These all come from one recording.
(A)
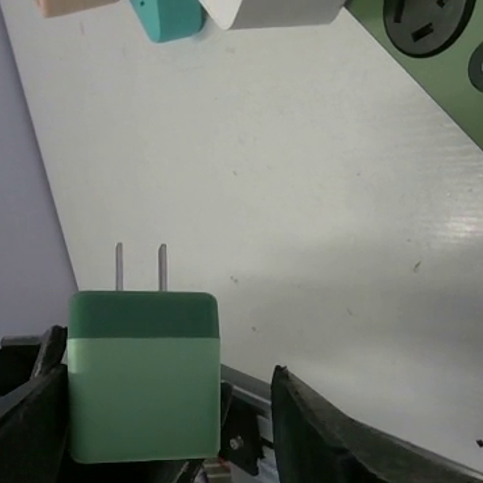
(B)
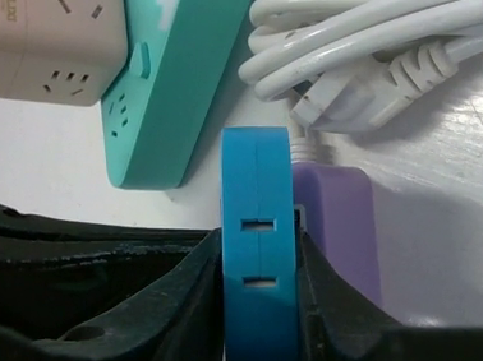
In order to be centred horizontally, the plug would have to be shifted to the right.
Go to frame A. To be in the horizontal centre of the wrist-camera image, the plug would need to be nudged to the right.
